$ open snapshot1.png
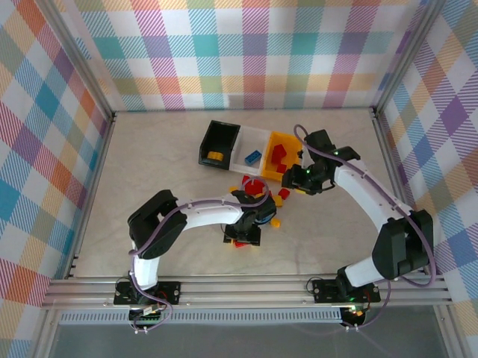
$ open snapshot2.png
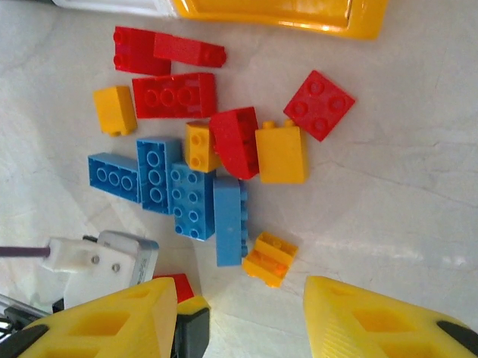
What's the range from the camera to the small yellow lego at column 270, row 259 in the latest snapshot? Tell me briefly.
Roughly 8.9 inches from the viewpoint.
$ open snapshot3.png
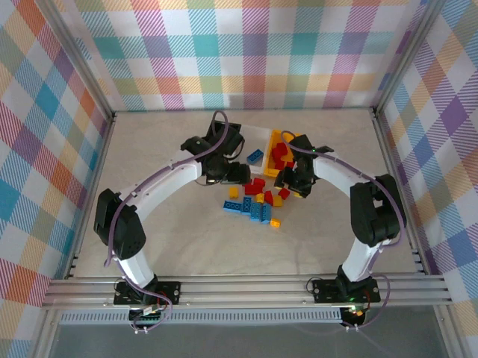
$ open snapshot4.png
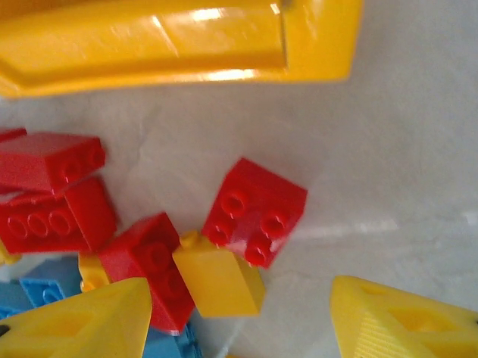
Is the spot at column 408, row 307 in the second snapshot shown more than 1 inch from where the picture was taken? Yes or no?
Yes
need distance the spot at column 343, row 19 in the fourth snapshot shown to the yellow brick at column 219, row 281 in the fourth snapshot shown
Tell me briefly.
Best guess: 4.4 inches.
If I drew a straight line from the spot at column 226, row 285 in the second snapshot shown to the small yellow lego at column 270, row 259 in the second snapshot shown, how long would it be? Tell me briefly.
That's roughly 2.9 inches.
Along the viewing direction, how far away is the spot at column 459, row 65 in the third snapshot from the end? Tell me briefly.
About 6.3 inches from the camera.
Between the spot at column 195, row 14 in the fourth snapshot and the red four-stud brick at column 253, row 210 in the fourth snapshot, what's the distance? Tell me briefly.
Approximately 2.6 inches.
